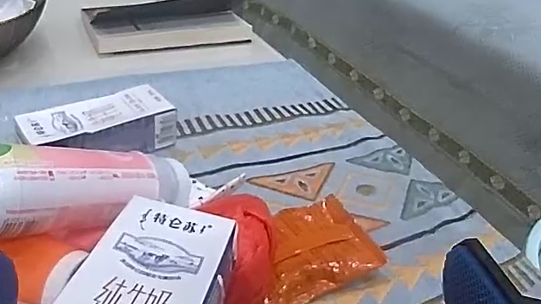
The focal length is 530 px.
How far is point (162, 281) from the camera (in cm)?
20.9
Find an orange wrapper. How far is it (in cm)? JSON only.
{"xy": [319, 253], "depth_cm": 34.3}
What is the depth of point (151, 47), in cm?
67.0
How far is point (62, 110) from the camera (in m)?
0.450
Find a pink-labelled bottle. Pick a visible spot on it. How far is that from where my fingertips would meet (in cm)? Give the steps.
Where the fingertips would meet: at (230, 239), depth ≈ 13.1 cm
Pink-labelled bottle: at (68, 184), depth ≈ 27.9 cm
Ahead = object depth - fingertip depth = 27.9 - 13.1 = 14.8 cm
Right of the fingertips ≈ -8.9 cm
Down from the fingertips ≈ 1.1 cm
Total distance = √(ahead² + right² + down²) = √(14.8² + (-8.9)² + 1.1²) = 17.3 cm
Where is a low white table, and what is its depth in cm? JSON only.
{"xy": [33, 49], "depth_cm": 64.9}
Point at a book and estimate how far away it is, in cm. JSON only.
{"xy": [163, 28], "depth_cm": 70.4}
